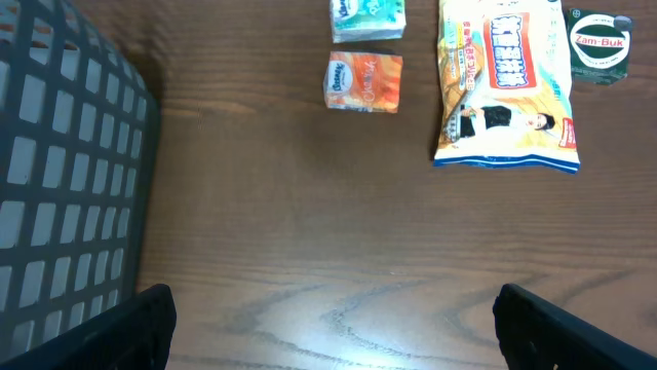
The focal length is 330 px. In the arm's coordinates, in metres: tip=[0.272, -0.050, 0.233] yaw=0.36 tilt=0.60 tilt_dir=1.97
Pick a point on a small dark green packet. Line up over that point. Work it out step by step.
Small dark green packet: at (598, 30)
Spot straight below the gripper: (336, 253)
Offset right in the image ≈ 0.256 m
Offset up in the image ≈ 0.217 m
Image right, in the arm's axes = (cos(yaw), sin(yaw)) = (cos(0.36), sin(0.36)) = (0.936, 0.352)
Image up, in the arm's axes = (-sin(yaw), cos(yaw)) = (-0.352, 0.936)
Move = offset right × image right + offset up × image up = 0.256 × (0.936, 0.352) + 0.217 × (-0.352, 0.936) = (0.163, 0.293) m
New position = tip + move = (0.272, -0.050) + (0.163, 0.293) = (0.435, 0.243) m
Length of the move = √(0.163² + 0.293²) = 0.335 m
Lined up already (within 0.02 m)? 0.335 ≥ 0.02, so no
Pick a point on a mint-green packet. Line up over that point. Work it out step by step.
Mint-green packet: at (365, 20)
Spot straight below the gripper: (336, 253)
Offset right in the image ≈ 0.029 m
Offset up in the image ≈ 0.230 m
Image right, in the arm's axes = (cos(yaw), sin(yaw)) = (cos(0.36), sin(0.36)) = (0.936, 0.352)
Image up, in the arm's axes = (-sin(yaw), cos(yaw)) = (-0.352, 0.936)
Move = offset right × image right + offset up × image up = 0.029 × (0.936, 0.352) + 0.230 × (-0.352, 0.936) = (-0.054, 0.225) m
New position = tip + move = (0.272, -0.050) + (-0.054, 0.225) = (0.218, 0.175) m
Length of the move = √((-0.054)² + 0.225²) = 0.231 m
Lined up already (within 0.02 m)? 0.231 ≥ 0.02, so no
